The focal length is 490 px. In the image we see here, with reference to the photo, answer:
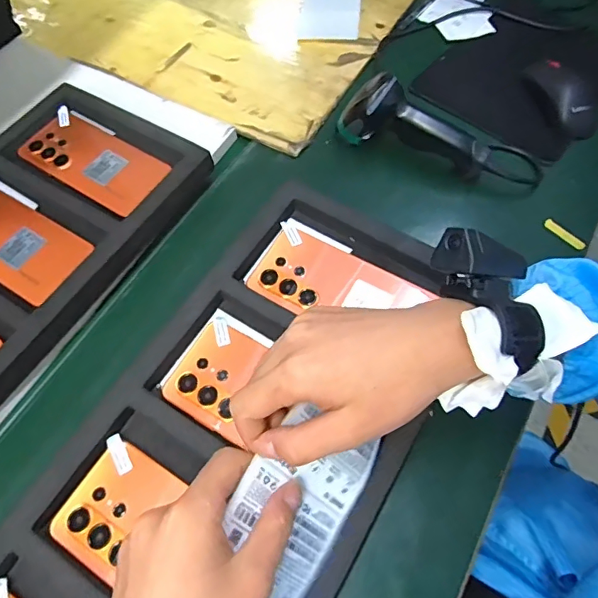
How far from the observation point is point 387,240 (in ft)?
1.46

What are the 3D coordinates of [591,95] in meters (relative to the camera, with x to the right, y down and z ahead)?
(0.352, -0.246, 0.568)

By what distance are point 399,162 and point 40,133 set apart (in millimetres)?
410

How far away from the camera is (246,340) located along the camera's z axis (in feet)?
1.38

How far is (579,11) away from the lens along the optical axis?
2.111 feet

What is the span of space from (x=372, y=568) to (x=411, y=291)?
0.22m

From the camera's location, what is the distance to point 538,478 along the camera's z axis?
539mm

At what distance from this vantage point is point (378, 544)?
0.40 metres

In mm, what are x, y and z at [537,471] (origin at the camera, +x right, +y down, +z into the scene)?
(268, 191, 553)

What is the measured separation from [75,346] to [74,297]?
1.87 inches

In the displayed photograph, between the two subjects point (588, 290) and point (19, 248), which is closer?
point (588, 290)

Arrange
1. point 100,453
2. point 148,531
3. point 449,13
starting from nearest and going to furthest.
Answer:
point 148,531 → point 100,453 → point 449,13

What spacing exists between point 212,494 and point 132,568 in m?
0.05

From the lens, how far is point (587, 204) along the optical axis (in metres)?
0.54

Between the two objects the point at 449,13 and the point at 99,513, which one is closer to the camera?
the point at 99,513

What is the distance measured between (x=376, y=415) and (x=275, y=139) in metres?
0.39

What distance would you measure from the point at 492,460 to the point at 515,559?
0.13 m

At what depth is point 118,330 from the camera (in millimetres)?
488

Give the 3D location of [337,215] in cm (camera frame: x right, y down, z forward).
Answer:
(3.7, -8.0, 46.2)

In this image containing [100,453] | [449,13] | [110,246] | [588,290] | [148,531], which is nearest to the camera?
[148,531]

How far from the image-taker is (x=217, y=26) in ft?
2.19

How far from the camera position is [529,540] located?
461mm

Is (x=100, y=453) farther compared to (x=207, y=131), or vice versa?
(x=207, y=131)
